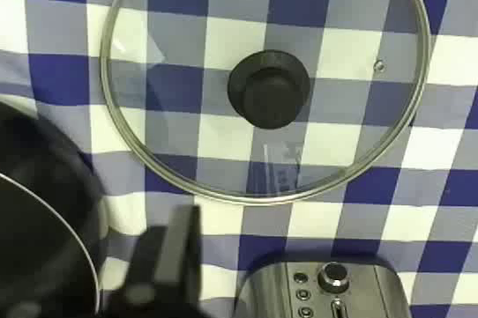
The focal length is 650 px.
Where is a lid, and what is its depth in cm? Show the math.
Position in the image: (266, 39)
Edge pixels: (100, 54), (429, 54)
Size in the image = 429 - 100 = 329 px
Real size ≈ 24.7 cm
Depth = focal length × real size / size in the image = 650 × 24.7 / 329 = 48.8 cm
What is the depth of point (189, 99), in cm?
50.6
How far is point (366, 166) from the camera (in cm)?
54.2
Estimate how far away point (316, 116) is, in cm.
52.1
